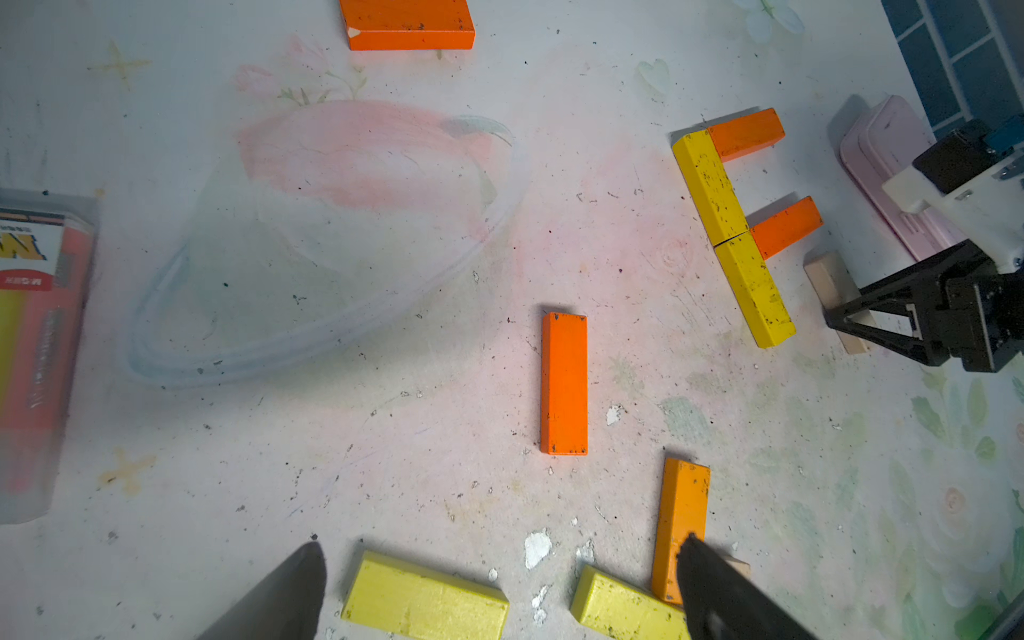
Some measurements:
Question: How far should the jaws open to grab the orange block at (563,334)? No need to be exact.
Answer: 3 cm

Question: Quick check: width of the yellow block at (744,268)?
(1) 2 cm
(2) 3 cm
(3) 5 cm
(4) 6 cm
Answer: (2)

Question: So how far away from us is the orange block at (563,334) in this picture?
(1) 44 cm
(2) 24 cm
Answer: (2)

